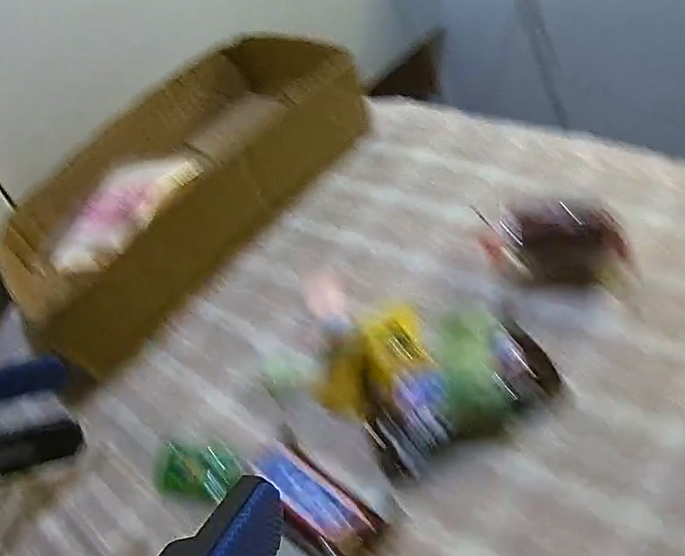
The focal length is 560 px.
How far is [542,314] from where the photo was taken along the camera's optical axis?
24.6 centimetres

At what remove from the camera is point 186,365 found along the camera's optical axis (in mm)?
299

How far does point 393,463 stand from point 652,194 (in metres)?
0.202

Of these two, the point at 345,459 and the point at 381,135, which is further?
the point at 381,135

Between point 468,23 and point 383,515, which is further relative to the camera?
point 468,23

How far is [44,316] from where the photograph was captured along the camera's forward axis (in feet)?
0.888

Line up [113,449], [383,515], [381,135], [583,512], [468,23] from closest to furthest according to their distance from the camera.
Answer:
1. [583,512]
2. [383,515]
3. [113,449]
4. [381,135]
5. [468,23]

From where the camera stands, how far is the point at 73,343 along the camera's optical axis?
0.942ft

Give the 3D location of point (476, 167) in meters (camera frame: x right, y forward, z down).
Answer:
(0.079, 0.328, -0.068)

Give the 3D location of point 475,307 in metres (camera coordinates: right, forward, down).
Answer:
(0.063, 0.261, 0.014)

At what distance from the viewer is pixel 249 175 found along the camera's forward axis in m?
0.326

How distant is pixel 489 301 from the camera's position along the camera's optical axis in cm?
26.0

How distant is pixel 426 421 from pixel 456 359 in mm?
28

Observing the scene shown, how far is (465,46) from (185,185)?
0.639 meters

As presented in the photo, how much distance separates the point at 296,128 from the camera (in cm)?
33.6

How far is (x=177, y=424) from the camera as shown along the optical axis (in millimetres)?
272

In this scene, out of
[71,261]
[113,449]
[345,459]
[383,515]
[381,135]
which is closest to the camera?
[383,515]

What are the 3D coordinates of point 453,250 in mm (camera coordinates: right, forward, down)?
(58, 290, -15)

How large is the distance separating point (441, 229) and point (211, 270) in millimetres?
142

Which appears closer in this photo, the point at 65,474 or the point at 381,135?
the point at 65,474

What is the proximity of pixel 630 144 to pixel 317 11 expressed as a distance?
471 millimetres

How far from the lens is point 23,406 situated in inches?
12.80

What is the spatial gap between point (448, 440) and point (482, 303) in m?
0.076
